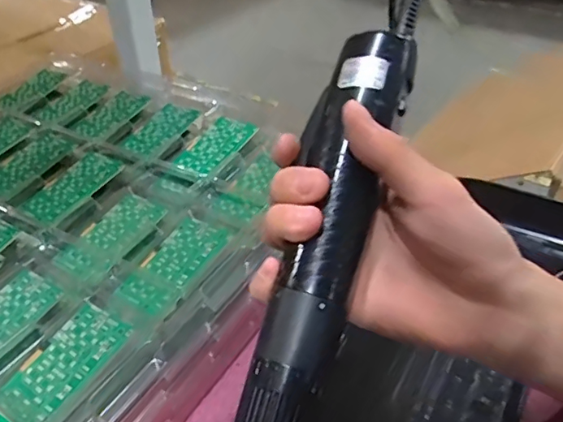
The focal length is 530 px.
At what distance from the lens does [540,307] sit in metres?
0.256

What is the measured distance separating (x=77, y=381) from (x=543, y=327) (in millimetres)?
260

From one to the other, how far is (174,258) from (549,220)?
0.321m

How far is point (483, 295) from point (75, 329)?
0.830 ft

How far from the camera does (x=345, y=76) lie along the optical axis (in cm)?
25.9

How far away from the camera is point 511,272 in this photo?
0.241 m

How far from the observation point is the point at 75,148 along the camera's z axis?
513 millimetres

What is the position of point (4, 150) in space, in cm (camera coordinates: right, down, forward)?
(-28.3, -6.2, 51.7)

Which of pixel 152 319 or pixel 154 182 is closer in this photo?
pixel 152 319

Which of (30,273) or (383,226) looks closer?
(383,226)

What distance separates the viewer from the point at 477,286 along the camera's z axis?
0.785ft

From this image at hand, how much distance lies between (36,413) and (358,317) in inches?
7.88

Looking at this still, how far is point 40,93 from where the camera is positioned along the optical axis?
0.618 metres

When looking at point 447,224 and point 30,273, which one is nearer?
point 447,224

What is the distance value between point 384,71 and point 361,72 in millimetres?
10

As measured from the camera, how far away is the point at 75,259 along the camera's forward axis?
40.1 cm

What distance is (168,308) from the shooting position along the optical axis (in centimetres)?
35.4

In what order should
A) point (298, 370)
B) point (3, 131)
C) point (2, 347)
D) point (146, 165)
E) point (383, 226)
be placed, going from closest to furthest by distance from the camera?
point (298, 370) < point (383, 226) < point (2, 347) < point (146, 165) < point (3, 131)

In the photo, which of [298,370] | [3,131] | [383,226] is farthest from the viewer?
[3,131]

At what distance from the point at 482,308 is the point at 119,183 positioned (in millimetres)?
341

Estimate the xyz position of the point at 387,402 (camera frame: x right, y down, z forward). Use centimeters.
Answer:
(7.0, 12.8, 35.3)

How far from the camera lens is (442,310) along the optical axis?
24.5cm

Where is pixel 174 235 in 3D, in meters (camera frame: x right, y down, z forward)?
(-0.087, 0.020, 0.421)
